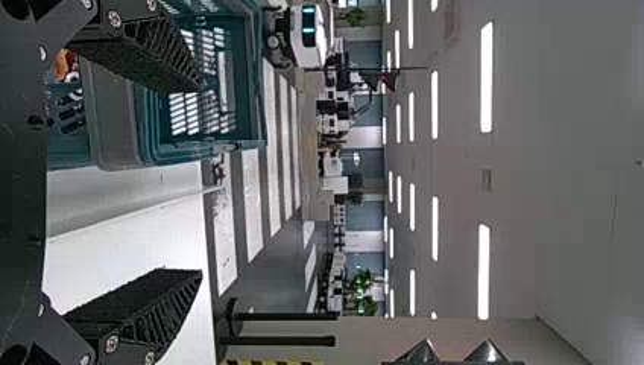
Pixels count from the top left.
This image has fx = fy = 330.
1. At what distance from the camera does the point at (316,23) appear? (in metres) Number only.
4.037
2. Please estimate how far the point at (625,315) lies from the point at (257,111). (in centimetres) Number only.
264.5
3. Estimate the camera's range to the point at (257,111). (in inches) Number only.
19.2
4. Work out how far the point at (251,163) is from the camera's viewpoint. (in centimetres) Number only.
341.1
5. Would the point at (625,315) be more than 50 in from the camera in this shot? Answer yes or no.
yes
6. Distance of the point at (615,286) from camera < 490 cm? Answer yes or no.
yes
